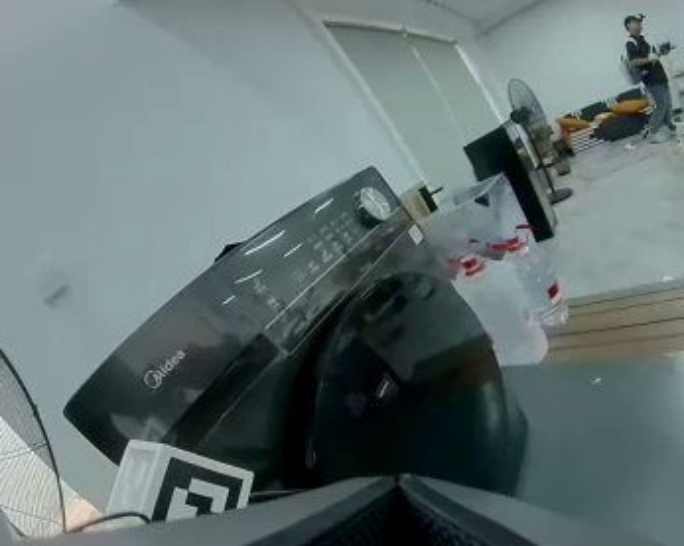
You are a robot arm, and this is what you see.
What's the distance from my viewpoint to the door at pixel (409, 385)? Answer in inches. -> Depth: 16.3 inches.
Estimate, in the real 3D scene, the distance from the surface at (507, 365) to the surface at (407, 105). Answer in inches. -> Close to 100.6 inches.
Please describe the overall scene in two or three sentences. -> The photograph shows a tilted view of a bright, white-walled room, with a dark Midea appliance bearing a control panel and a round dial in the foreground. Beside it are clear plastic bottles with red caps, and a white block with a black-and-white marker pattern sits near the bottom of the view. Farther back there are a pedestal fan, a person, and a pile of cushions against the wall.
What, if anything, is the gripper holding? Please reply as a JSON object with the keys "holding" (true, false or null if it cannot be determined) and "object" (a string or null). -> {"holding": null, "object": null}
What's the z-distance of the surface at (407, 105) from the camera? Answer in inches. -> That's 104.9 inches.
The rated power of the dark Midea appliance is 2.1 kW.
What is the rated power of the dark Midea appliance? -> The rated power of the dark Midea appliance is 2.1 kW.
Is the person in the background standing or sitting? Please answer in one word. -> Standing
